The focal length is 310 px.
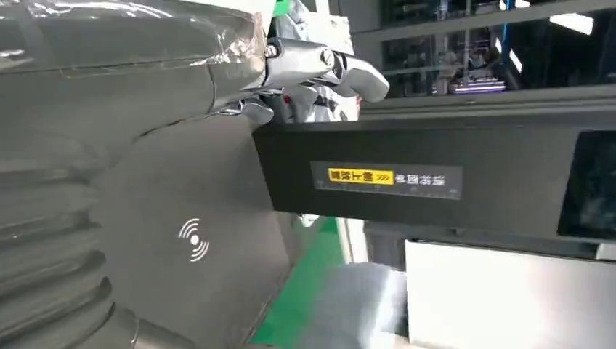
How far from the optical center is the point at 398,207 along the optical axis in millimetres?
428

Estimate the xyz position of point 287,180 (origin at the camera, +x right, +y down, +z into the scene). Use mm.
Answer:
(-39, 8, 480)

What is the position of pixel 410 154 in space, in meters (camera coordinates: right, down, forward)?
(0.121, -0.026, 0.384)

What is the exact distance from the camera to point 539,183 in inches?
13.54

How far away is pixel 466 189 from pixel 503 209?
49 mm

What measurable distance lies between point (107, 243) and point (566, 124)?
0.45m

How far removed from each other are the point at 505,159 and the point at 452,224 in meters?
0.11

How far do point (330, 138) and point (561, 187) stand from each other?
0.885 feet

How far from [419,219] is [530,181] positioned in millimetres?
138

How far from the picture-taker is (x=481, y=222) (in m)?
0.39

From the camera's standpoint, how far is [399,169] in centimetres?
39.9

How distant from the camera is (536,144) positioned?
0.33 metres

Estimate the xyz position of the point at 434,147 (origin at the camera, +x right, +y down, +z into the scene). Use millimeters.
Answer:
(145, -33, 369)

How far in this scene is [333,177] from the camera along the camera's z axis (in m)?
0.44

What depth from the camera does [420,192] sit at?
404 mm

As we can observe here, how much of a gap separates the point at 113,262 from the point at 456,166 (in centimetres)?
37.1

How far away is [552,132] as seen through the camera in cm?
31.6

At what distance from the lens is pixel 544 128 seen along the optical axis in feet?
1.04
